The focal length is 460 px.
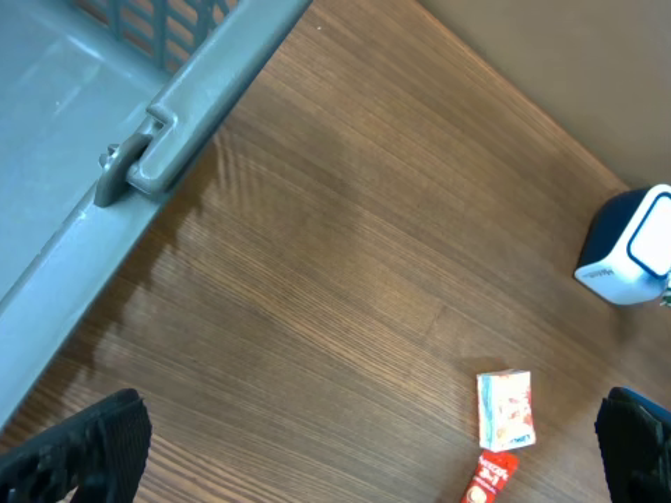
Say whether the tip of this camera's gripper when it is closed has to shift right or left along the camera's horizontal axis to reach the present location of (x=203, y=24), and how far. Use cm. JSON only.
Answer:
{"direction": "left", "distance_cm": 9.4}

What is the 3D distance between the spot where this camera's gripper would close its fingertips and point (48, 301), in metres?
0.18

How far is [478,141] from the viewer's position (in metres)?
0.50

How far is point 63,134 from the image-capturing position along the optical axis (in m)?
0.38

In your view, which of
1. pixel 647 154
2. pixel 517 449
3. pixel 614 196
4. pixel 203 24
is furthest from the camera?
pixel 614 196

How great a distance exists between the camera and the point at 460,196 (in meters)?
0.48

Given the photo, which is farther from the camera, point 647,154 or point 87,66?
point 647,154

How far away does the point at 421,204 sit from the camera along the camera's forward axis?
0.46 m

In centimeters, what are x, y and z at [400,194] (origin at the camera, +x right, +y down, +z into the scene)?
(6.7, -5.8, 45.8)

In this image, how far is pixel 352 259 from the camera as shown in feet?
1.42

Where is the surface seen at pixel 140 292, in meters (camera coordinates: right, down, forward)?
(-0.154, 0.033, 0.377)

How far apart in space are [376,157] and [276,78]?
0.397 feet

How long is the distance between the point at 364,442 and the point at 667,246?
38.5 centimetres

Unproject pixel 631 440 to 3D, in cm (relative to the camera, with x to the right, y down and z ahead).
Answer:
(5.4, 3.5, 7.8)

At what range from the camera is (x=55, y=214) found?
0.37 metres

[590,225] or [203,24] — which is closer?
[203,24]

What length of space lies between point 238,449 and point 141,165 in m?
0.27

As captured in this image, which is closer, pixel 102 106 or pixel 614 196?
pixel 102 106

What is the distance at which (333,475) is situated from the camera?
1.305 feet

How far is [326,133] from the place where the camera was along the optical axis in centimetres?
44.4

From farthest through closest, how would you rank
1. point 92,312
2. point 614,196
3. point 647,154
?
point 614,196
point 647,154
point 92,312

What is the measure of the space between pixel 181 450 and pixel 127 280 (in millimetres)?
141

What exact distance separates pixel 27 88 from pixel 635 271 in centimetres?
59.1

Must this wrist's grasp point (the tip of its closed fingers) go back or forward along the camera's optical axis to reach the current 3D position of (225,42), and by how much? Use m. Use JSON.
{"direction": "forward", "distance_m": 0.119}

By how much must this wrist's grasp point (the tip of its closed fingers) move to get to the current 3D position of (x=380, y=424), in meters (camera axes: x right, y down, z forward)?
(0.035, 0.126, 0.322)

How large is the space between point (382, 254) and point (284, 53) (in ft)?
0.71

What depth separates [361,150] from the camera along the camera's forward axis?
0.45 meters
